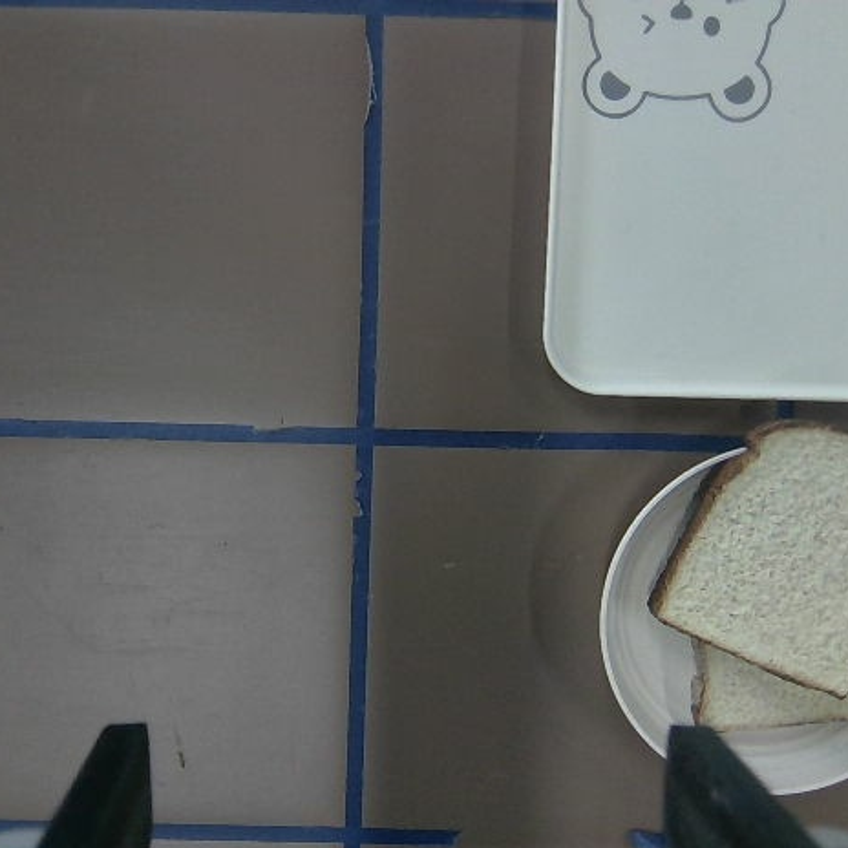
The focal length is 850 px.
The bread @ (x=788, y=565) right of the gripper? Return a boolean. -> true
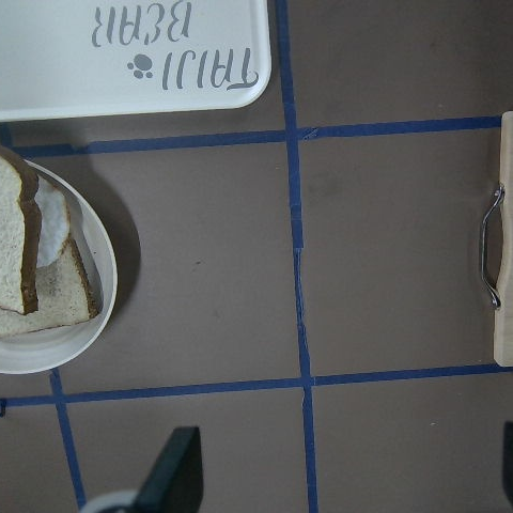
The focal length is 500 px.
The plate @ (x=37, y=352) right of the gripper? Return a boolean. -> false
